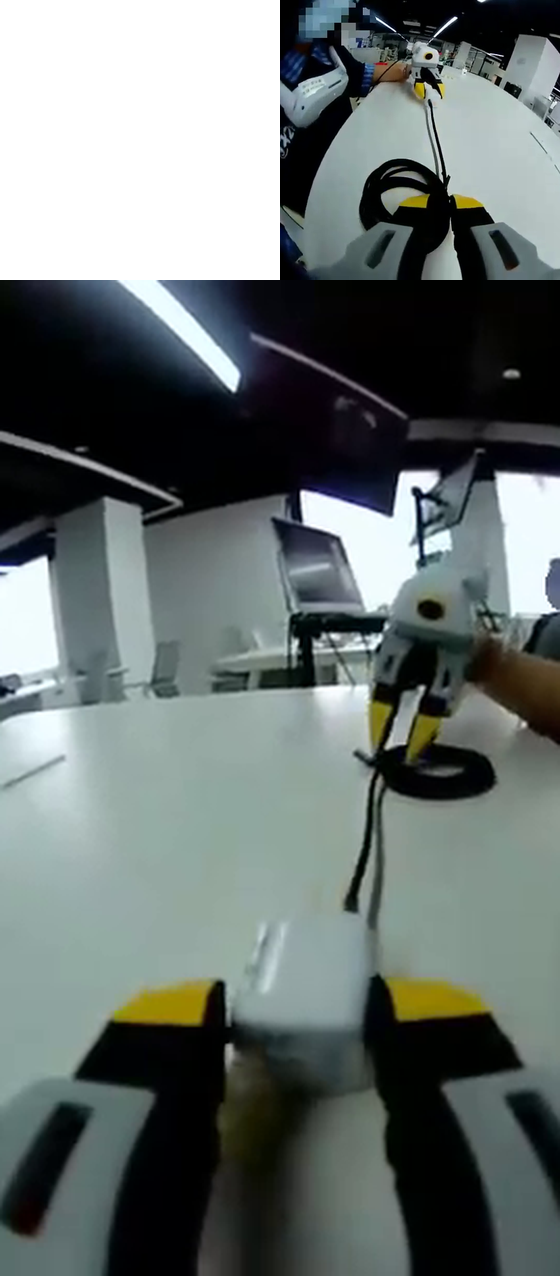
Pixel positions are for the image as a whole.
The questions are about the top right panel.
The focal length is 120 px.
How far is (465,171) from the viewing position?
167 mm

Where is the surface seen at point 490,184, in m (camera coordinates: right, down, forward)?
(0.102, 0.067, 0.151)

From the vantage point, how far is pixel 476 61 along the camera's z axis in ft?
17.216

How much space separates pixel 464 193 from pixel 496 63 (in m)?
6.742

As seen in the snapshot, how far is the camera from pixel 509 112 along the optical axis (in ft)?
1.496

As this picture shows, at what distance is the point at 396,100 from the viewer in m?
0.306

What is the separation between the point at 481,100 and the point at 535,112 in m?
2.406

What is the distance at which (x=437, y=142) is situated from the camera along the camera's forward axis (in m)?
0.200

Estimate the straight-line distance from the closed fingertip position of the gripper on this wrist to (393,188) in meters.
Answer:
0.066

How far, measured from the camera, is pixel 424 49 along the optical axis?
0.289 metres

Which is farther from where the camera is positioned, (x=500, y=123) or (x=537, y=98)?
(x=537, y=98)

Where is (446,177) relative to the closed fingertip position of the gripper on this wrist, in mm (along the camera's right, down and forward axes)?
(1, -9, 29)

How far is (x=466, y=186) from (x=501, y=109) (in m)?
0.477

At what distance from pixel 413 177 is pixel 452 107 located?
0.251 meters

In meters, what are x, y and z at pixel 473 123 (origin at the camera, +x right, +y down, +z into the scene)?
(0.134, -0.043, 0.286)

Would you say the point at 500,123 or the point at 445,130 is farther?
the point at 500,123

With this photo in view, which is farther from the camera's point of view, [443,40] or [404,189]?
[443,40]

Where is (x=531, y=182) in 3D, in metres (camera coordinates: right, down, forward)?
(0.214, 0.085, 0.157)

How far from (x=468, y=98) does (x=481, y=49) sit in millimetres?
6649

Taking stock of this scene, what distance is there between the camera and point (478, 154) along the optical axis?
0.198 meters

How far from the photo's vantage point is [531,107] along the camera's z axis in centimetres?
177.2

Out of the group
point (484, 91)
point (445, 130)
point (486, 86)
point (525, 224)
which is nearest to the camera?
point (525, 224)

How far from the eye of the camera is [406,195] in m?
0.130

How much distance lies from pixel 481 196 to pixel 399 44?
6959 millimetres

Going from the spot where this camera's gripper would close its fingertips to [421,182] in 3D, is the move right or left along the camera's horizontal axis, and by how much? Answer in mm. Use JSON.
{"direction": "left", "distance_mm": 32}

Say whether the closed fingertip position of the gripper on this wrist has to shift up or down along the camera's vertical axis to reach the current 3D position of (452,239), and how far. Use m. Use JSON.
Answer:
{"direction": "down", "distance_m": 0.047}

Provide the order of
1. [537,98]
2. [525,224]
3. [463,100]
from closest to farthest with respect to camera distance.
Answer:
1. [525,224]
2. [463,100]
3. [537,98]
